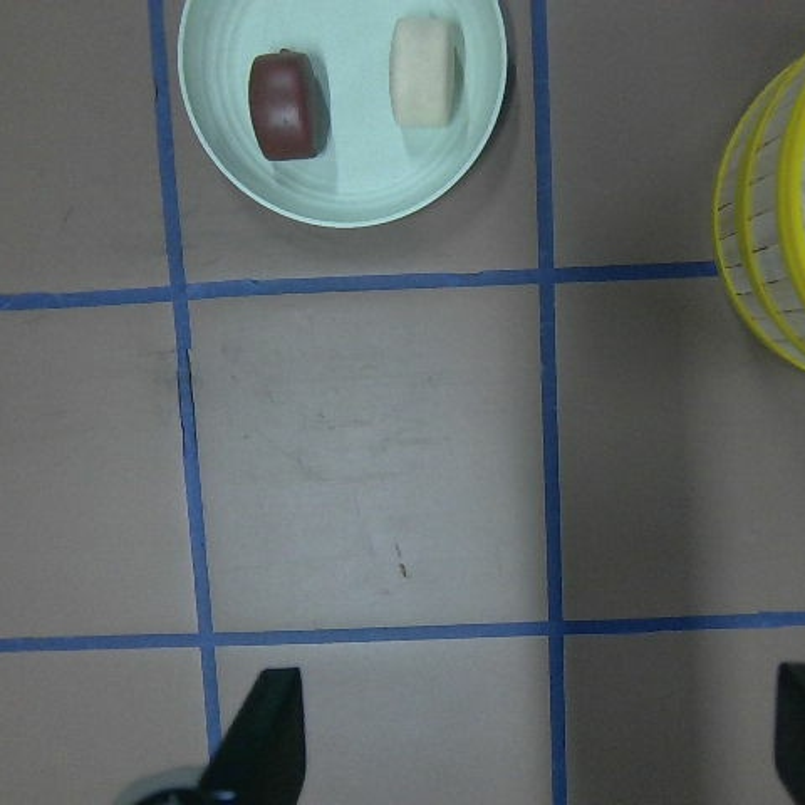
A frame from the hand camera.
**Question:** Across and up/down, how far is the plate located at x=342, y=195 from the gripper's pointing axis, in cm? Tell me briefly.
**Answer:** Go 9.6 cm left and 15.5 cm up.

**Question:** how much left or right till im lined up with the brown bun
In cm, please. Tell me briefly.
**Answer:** From here, 12.4 cm left.

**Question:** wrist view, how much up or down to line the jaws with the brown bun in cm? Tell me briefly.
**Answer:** Around 20.3 cm up, I think.

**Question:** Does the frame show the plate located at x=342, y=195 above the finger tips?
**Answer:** Yes.

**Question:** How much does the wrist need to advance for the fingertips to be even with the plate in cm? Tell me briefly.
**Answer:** 35.3 cm ahead.

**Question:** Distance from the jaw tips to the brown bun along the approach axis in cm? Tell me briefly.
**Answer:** 32.0 cm in the pointing direction.

